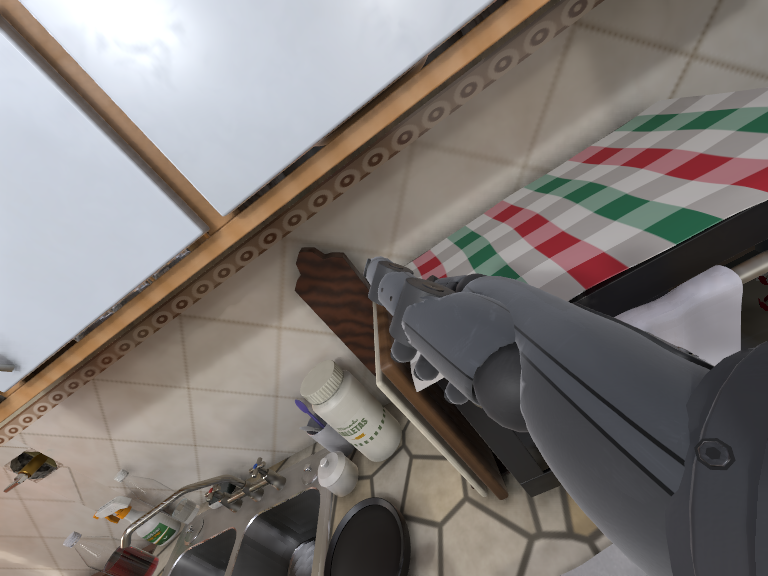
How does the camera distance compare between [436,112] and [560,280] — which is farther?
[436,112]

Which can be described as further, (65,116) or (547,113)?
(547,113)

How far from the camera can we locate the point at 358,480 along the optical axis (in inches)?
28.57

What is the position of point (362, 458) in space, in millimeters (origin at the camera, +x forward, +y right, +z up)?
(769, -54, -429)

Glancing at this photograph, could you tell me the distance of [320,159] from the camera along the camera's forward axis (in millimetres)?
302

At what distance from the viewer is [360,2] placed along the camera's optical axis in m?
0.236

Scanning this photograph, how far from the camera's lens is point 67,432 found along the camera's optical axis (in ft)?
2.773

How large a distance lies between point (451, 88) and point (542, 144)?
205mm

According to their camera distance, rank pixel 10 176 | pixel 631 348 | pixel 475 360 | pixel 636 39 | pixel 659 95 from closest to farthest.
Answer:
pixel 631 348 < pixel 475 360 < pixel 10 176 < pixel 636 39 < pixel 659 95

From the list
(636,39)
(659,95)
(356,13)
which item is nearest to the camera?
(356,13)

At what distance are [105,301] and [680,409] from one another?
45.4cm

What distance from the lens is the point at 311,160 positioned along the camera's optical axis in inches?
11.87

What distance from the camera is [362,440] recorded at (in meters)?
0.684

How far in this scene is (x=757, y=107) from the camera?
1.222 ft

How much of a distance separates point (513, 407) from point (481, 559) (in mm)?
577

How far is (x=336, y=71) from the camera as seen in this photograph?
254 mm

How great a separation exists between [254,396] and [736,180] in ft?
3.153

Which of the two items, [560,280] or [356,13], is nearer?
[356,13]

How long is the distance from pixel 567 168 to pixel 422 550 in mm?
720

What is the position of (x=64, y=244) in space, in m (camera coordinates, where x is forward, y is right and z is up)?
(0.305, -0.319, 0.043)

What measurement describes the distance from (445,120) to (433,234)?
0.213m

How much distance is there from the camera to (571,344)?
0.221 feet

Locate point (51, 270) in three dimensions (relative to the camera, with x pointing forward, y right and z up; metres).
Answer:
(0.316, -0.344, 0.018)
